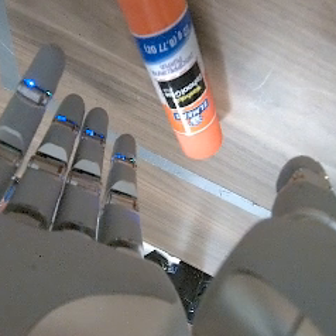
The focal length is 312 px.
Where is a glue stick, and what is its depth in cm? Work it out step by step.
Location: (170, 55)
Opposite edges: (146, 68), (200, 52)
Size in the image = √((200 − 146)² + (68 − 52)²) = 56 px
Physical size ≈ 2.5 cm
Depth = focal length × physical size ÷ size in the image = 312 × 2.5 ÷ 56 = 13.9 cm
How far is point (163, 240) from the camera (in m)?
0.451
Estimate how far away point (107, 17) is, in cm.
16.7
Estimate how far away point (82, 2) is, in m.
0.165
